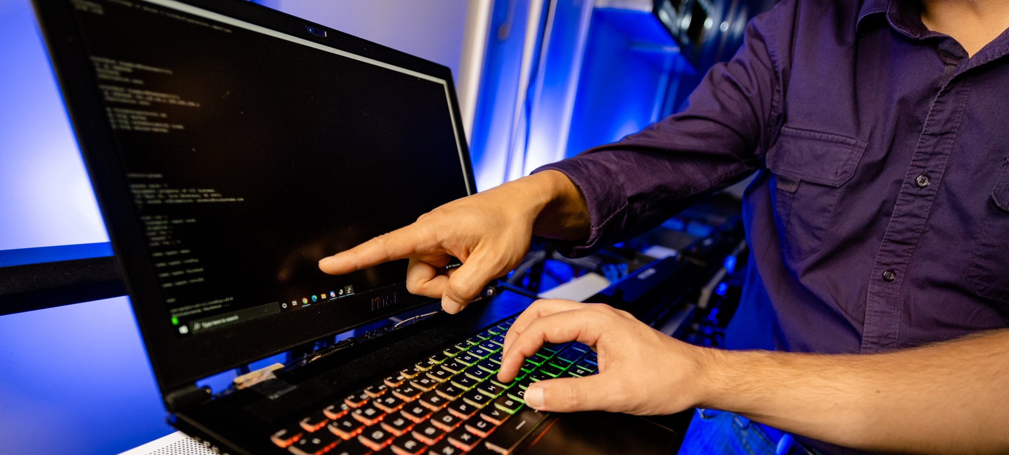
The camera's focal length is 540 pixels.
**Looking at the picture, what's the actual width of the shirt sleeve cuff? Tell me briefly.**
Somewhere near 10.0 cm.

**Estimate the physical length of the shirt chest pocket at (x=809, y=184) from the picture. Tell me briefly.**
around 14.9 cm

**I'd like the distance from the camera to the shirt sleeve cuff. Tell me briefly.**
Maybe 56.3 cm.

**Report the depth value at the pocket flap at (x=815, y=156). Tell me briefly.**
Approximately 59.2 cm.

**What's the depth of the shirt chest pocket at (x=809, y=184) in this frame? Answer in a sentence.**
The camera is 60.4 cm from the shirt chest pocket at (x=809, y=184).

